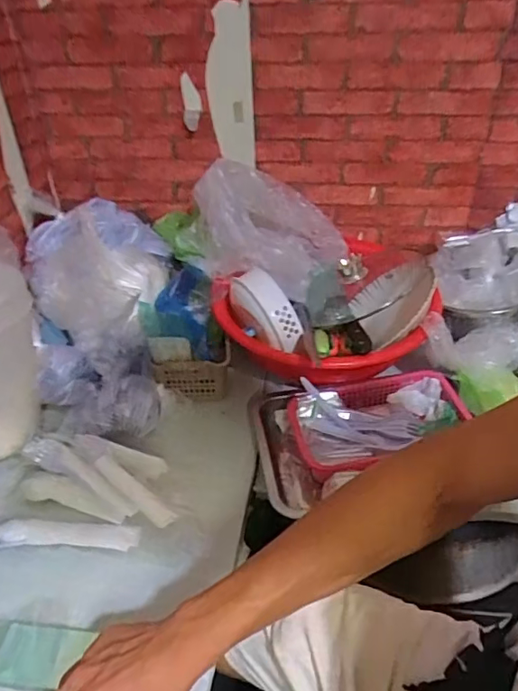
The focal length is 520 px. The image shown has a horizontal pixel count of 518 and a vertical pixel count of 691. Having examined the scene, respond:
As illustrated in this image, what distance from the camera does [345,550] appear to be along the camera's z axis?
0.405 meters

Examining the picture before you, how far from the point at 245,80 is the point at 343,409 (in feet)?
1.724

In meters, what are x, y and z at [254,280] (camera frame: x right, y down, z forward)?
(-0.006, -0.094, 0.738)

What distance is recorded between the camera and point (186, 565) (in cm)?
57.8

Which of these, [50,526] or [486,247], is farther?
[486,247]

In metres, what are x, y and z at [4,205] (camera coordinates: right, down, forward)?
(-0.410, -0.226, 0.832)

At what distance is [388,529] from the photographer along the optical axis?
0.404 m

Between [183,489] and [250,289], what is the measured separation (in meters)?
0.286

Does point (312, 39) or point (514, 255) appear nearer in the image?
point (312, 39)

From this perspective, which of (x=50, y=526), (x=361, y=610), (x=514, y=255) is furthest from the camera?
(x=514, y=255)

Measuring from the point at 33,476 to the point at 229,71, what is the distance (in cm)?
64.2

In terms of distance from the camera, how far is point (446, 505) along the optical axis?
405 mm

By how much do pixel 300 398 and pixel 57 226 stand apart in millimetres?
498

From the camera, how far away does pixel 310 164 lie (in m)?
0.876

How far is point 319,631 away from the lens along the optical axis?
0.493 metres

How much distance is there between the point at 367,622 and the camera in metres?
0.495

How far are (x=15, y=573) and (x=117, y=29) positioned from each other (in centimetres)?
77.6

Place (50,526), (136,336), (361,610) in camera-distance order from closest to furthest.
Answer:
(361,610), (50,526), (136,336)

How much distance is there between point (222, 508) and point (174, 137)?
59.8 cm

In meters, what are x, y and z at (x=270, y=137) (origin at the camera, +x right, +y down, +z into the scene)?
(0.019, -0.356, 0.882)

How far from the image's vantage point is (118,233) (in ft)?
2.795

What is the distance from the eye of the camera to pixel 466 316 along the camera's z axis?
2.644ft

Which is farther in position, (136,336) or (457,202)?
(457,202)
